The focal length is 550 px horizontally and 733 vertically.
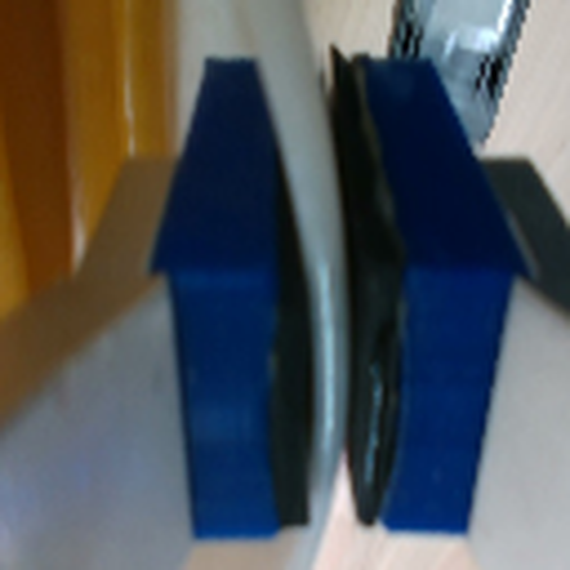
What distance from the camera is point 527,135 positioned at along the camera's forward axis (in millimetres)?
285

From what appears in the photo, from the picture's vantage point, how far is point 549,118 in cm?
28.0

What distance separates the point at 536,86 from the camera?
0.903 ft

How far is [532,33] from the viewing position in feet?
0.87

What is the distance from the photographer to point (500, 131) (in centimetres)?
28.7

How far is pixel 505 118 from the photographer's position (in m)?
0.28
